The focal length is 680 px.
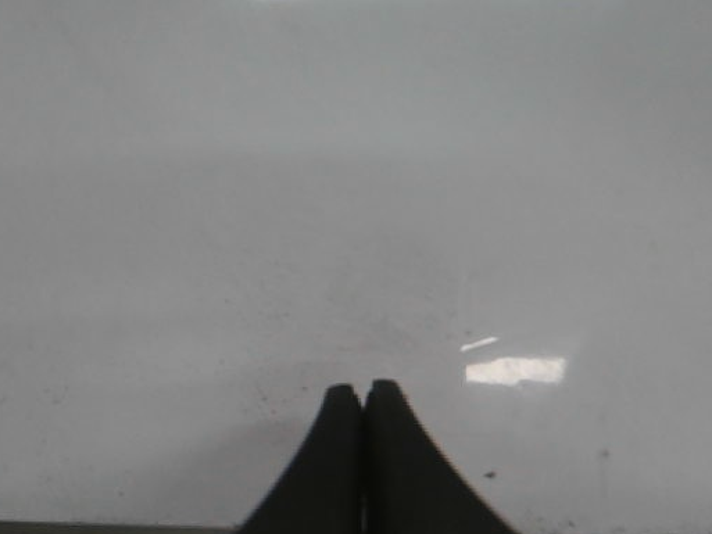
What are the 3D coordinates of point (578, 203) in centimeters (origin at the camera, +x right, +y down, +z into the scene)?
(4.9, -1.4, 14.8)

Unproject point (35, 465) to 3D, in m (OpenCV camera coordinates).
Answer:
(-0.070, 0.043, 0.152)

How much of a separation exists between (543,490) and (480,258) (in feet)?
0.17

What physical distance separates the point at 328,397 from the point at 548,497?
0.07 meters

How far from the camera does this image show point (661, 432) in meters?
0.14

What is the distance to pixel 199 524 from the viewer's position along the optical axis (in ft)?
0.49

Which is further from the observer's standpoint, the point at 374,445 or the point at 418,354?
the point at 418,354

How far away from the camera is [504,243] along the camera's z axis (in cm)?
14.9

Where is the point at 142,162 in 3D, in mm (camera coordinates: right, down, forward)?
(-48, -23, 153)

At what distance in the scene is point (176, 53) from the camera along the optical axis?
0.15 metres

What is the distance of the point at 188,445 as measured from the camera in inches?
5.95

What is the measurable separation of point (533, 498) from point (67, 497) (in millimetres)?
100

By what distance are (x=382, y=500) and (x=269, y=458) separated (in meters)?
0.07

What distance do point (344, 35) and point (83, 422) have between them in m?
0.10

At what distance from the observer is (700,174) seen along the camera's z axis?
14.7 centimetres

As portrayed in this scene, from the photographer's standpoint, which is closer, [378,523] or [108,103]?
[378,523]

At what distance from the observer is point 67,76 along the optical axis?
15.5 cm

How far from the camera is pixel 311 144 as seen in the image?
0.15 meters

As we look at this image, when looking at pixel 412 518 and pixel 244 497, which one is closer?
pixel 412 518

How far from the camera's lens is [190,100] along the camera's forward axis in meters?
0.15
